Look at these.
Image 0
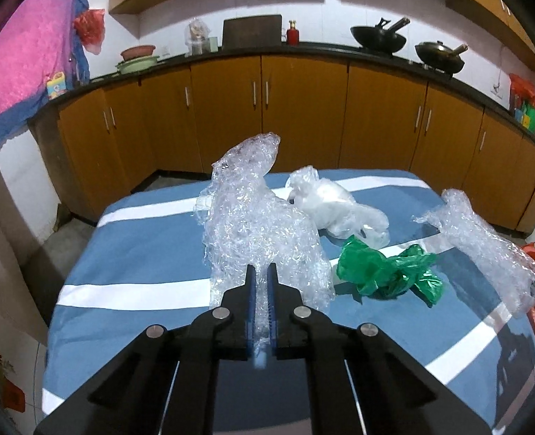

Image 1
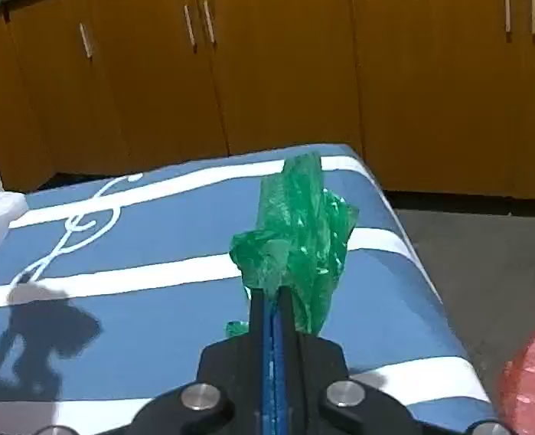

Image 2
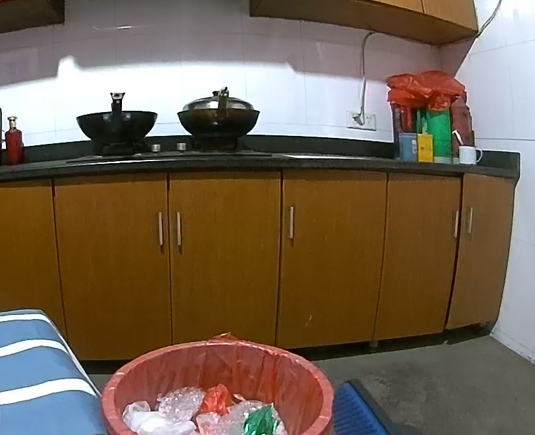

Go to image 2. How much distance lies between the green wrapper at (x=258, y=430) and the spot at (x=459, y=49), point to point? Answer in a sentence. They're about 2179 millimeters apart.
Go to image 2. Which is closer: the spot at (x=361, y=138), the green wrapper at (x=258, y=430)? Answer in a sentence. The green wrapper at (x=258, y=430) is the nearer one.
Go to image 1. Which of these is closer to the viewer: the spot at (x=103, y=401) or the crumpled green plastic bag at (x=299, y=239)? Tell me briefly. Closer: the crumpled green plastic bag at (x=299, y=239)
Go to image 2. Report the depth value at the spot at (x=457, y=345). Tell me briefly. Maybe 1685 millimeters.
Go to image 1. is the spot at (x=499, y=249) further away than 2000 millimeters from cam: no
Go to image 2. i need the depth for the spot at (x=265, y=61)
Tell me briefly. Somewhere near 1876 millimeters.
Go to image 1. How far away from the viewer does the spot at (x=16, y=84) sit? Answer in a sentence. It's about 1406 millimeters away.
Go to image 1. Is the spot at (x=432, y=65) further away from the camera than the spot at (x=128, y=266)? yes
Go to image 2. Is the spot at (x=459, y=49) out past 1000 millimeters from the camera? yes
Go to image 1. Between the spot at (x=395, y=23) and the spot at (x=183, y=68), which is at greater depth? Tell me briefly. The spot at (x=183, y=68), I'd say.
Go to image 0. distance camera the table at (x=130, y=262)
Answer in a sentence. The table at (x=130, y=262) sits about 193 millimeters away.
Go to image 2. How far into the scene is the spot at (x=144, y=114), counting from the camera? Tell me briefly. 1416 millimeters from the camera.
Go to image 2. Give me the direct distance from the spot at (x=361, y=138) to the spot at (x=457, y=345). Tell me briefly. Around 1093 millimeters.
